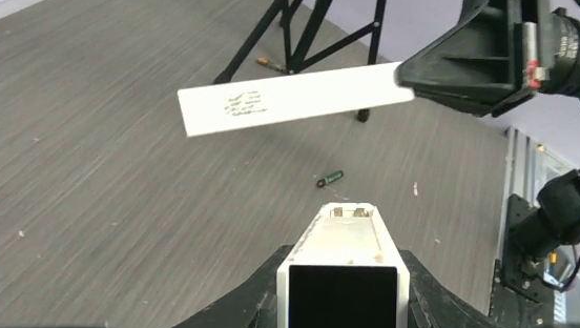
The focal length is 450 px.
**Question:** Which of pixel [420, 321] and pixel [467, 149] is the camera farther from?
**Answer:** pixel [467, 149]

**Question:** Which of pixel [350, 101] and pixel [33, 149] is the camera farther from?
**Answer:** pixel [33, 149]

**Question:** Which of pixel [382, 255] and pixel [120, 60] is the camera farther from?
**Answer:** pixel [120, 60]

